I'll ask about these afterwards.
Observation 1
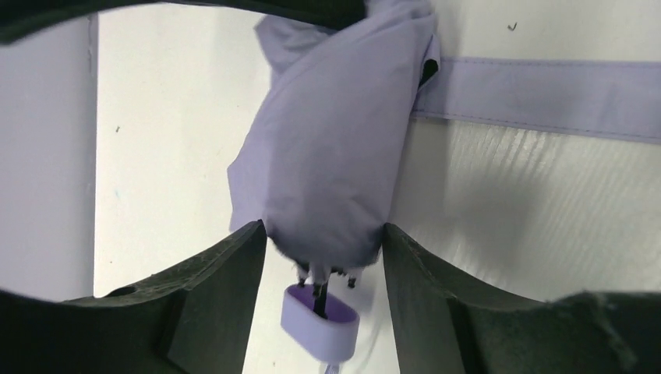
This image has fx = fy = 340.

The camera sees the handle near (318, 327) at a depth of 7 inches.
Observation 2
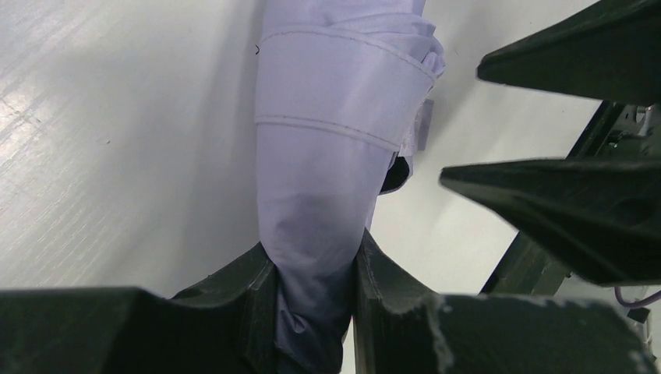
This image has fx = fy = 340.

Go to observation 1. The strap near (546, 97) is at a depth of 6 inches.
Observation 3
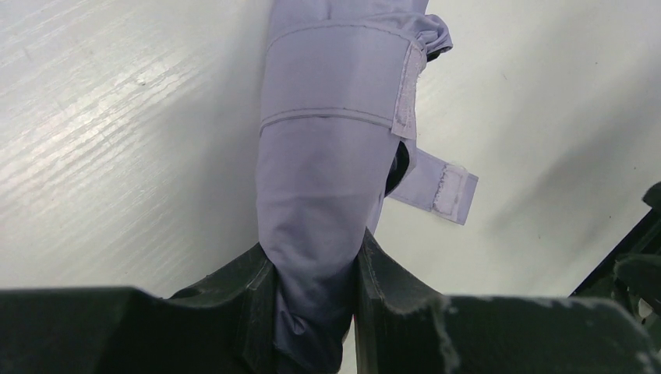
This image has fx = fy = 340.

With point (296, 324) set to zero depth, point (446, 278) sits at 4 inches.
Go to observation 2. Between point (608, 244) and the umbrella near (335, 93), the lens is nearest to the umbrella near (335, 93).
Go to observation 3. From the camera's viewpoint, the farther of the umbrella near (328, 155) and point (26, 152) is point (26, 152).
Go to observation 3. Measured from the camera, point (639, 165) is 10 inches away.
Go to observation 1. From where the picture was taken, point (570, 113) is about 5 inches away.
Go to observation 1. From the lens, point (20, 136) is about 17 inches away.
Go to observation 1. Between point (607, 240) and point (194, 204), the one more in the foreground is point (607, 240).
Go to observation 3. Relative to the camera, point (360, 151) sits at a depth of 4 inches.
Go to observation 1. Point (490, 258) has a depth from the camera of 6 inches.
